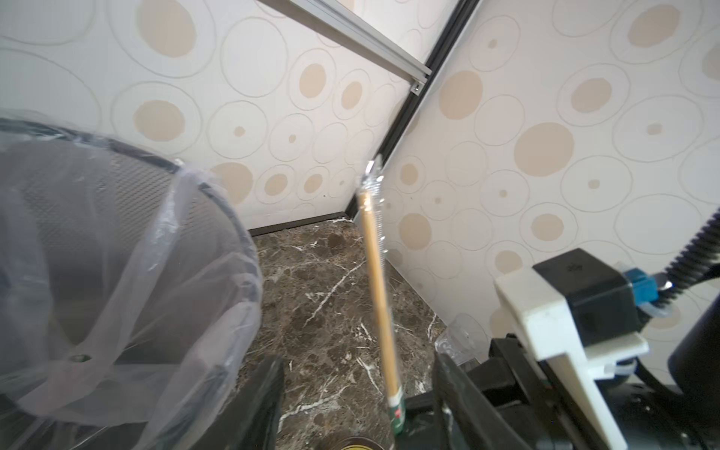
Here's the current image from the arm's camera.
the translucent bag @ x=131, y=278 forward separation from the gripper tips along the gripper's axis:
10 cm
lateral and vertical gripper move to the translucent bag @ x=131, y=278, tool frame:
18 cm to the left / 4 cm down
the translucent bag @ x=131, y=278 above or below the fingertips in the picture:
above
